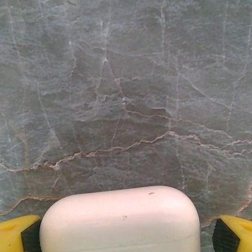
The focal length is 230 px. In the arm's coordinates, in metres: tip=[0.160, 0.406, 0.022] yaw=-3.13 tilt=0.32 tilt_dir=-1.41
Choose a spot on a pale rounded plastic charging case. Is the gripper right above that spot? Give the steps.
Pale rounded plastic charging case: pixel (119, 218)
Going straight down, the gripper lands at: (128, 225)
Error right in the picture ≈ -0.002 m
Error up in the picture ≈ 0.011 m
Picture right, in the arm's axes = (cos(yaw), sin(yaw)) = (cos(-3.13), sin(-3.13)) = (-1.000, -0.012)
Picture up, in the arm's axes = (-sin(yaw), cos(yaw)) = (0.012, -1.000)
Move = error right * picture right + error up * picture up = -0.002 * (-1.000, -0.012) + 0.011 * (0.012, -1.000) = (0.002, -0.011) m
Target = tip + move = (0.160, 0.406) + (0.002, -0.011) = (0.162, 0.395) m
Distance to move = sqrt(0.002^2 + (-0.011)^2) = 0.011 m
Lined up (within 0.02 m)? 0.011 < 0.02, so yes
